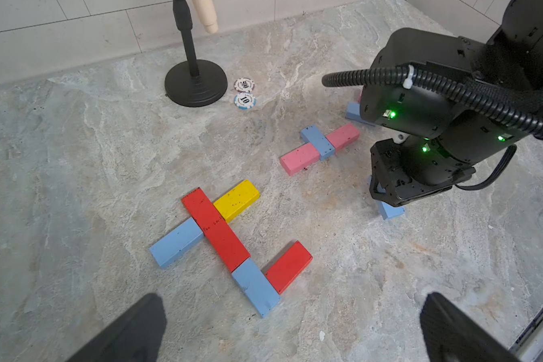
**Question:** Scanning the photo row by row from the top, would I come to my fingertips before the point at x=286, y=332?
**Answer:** Yes.

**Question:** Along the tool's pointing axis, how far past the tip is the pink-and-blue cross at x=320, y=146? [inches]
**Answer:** 13.4 inches along the approach axis.

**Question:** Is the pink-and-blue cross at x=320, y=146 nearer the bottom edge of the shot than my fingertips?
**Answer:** No.

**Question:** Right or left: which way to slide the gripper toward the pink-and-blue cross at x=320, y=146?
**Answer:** For the pink-and-blue cross at x=320, y=146, it's right.

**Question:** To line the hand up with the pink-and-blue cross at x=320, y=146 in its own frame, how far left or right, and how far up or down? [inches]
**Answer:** Shift 1.7 inches to the right and 4.5 inches down.

